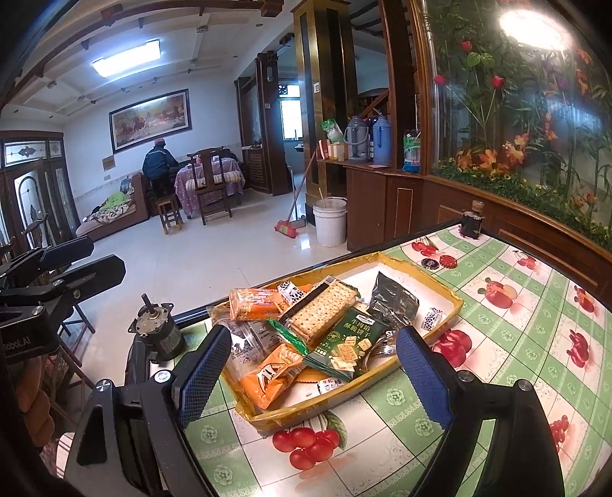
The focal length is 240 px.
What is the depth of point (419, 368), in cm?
8.4
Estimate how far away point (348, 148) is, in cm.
159.5
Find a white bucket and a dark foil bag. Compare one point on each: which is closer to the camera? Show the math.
White bucket: pixel (329, 222), depth ~ 196.1 cm
Dark foil bag: pixel (390, 302), depth ~ 25.3 cm
Compare the depths: 25.3 < 196.1
Closer to the camera: dark foil bag
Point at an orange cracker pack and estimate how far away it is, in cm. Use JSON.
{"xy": [256, 304], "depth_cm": 27.1}
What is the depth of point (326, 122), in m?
1.75
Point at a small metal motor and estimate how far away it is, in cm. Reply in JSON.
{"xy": [156, 332], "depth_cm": 23.4}
